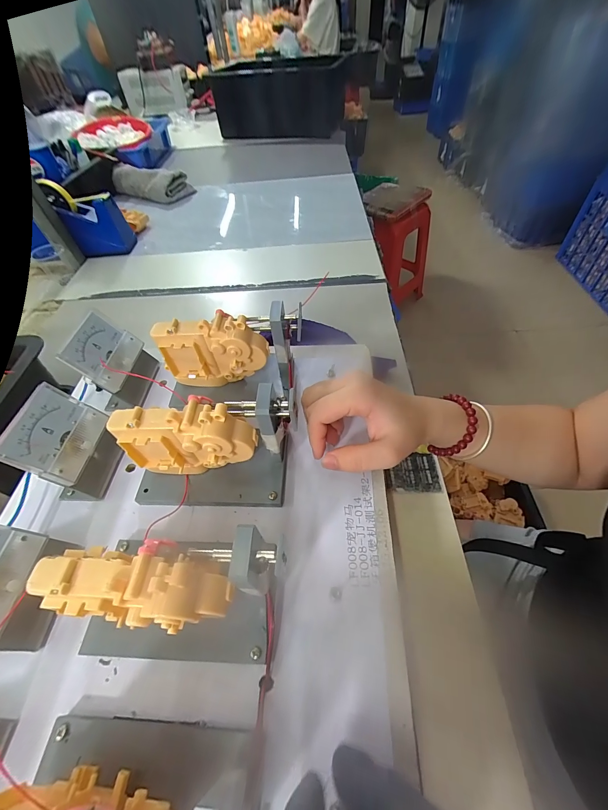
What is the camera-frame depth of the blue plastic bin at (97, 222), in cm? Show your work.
Edges: (84, 198), (120, 255)
Real size parallel to the image plane: about 13.7 cm
Size in pixels = sqrt((120 - 84)^2 + (255 - 198)^2) = 67 px
Focal length: about 320 px
Distance = focal length * real size / size in pixels = 320 * 13.7 / 67 = 65.4 cm
